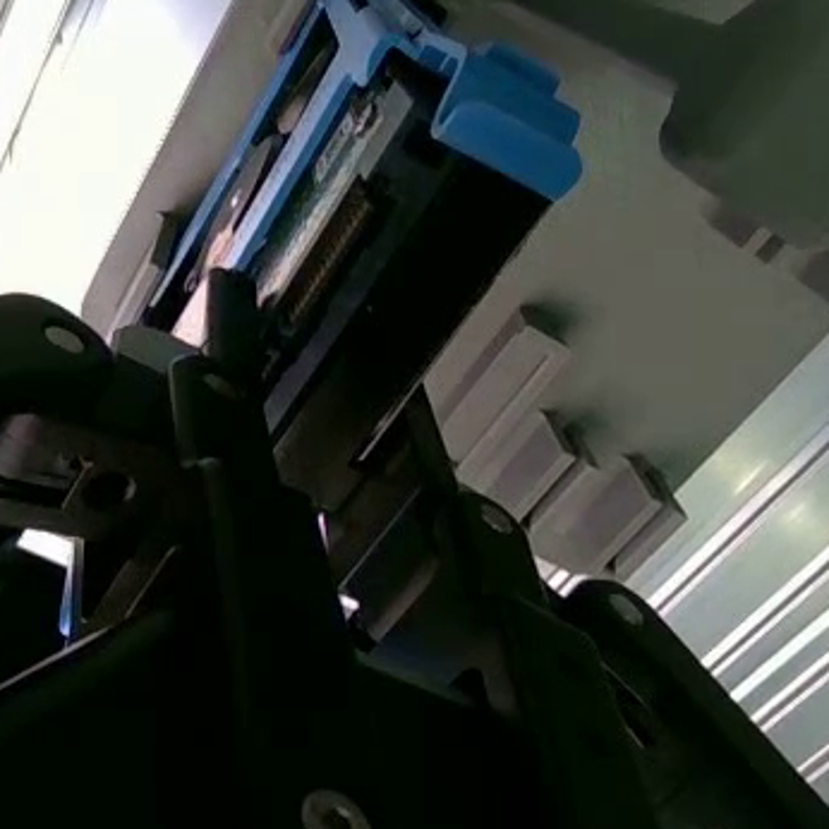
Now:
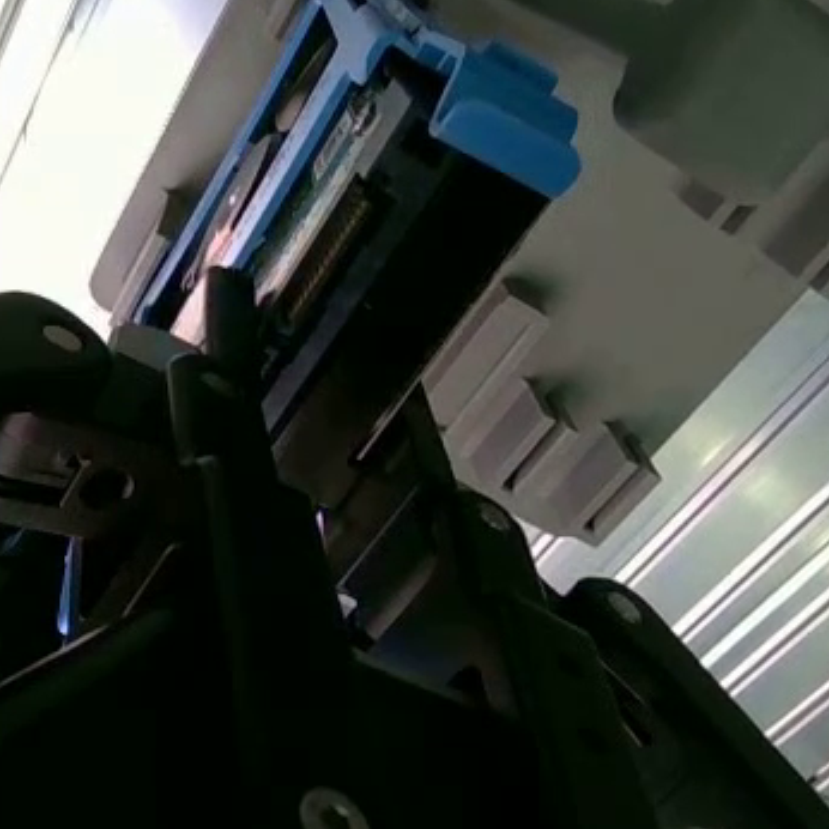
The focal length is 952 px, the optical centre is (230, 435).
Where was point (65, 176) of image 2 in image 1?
[55, 196]
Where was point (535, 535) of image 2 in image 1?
[552, 569]
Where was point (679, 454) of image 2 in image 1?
[705, 488]
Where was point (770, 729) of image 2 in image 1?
[799, 760]
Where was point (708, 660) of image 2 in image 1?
[737, 693]
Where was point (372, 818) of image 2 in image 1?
on the gripper
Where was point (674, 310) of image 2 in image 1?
[702, 338]
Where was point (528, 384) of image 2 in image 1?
[546, 417]
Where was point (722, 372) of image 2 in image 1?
[752, 403]
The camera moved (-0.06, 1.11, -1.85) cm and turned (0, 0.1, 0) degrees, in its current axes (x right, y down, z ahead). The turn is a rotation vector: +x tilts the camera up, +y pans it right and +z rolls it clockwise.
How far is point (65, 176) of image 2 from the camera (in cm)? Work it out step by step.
In image 1: (55, 196)
Lens distortion: small
Without the rotation = (55, 196) rotated by (0, -0.1, 0) degrees = (53, 196)
Parallax in y = 196 - 176 = 20 px
Pixels from centre = 196 - 435 = -239 px
Depth = (focal length · move down - pixels from centre · move ahead) / parallax = (952 · 1.11 - (-239) · (-1.85)) / 20 = (1056.72 - 442.15) / 20 = 614.57 / 20 = 30.7 cm
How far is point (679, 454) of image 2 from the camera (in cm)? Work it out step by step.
In image 1: (705, 488)
Lens distortion: small
Without the rotation = (705, 488) rotated by (0, -0.1, 0) degrees = (703, 488)
Parallax in y = 488 - 454 = 34 px
Pixels from centre = 488 - 435 = 53 px
Depth = (focal length · move down - pixels from centre · move ahead) / parallax = (952 · 1.11 - 53 · (-1.85)) / 34 = (1056.72 - (-98.05)) / 34 = 1154.77 / 34 = 34.0 cm
